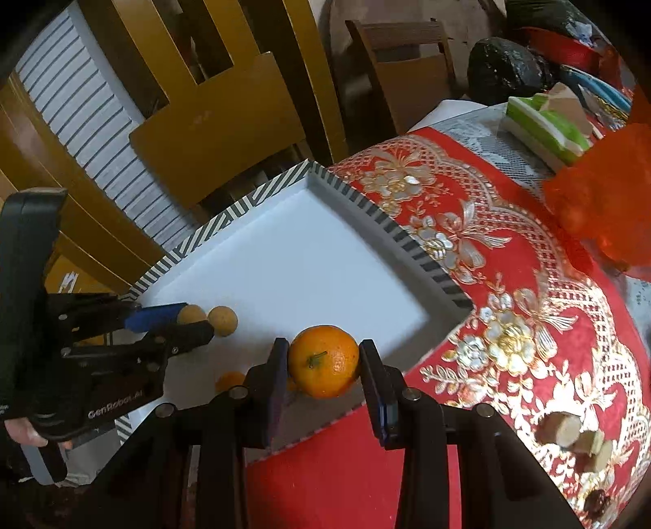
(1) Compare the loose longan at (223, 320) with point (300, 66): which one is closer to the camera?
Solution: loose longan at (223, 320)
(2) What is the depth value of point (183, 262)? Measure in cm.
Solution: 25.4
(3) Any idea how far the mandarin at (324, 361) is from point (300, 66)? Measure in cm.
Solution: 69.8
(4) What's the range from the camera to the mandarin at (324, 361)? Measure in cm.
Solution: 10.0
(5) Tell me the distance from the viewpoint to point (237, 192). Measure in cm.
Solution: 68.8
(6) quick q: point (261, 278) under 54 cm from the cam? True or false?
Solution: True.
